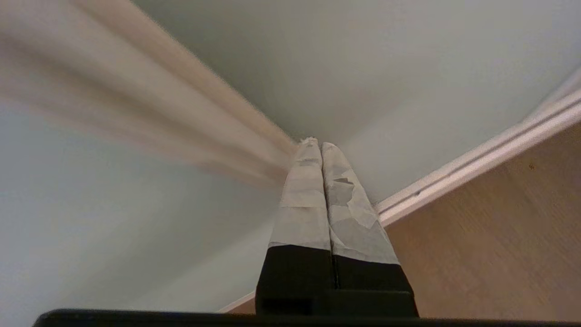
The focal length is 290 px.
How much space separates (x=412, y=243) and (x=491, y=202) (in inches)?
9.15

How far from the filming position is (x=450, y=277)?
28.68 inches

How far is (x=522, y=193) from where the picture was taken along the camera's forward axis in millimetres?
747

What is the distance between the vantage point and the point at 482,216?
754 mm

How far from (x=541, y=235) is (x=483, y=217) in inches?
5.07

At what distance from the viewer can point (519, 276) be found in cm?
69.2

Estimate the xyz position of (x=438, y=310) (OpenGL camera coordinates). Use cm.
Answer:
(35.9, -35.6, -70.8)

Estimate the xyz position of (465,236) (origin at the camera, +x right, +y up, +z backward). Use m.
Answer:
(0.450, -0.184, -0.749)

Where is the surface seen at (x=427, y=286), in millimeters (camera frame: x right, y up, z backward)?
(344, -306, -734)

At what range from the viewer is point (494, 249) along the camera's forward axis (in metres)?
0.724

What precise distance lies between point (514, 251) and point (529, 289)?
87mm

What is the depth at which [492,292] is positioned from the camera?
27.37 inches

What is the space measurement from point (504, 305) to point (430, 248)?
194 mm

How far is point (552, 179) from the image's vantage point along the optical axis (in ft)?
2.426

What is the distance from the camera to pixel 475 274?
71.7 centimetres

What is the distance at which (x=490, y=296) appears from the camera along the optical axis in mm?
694
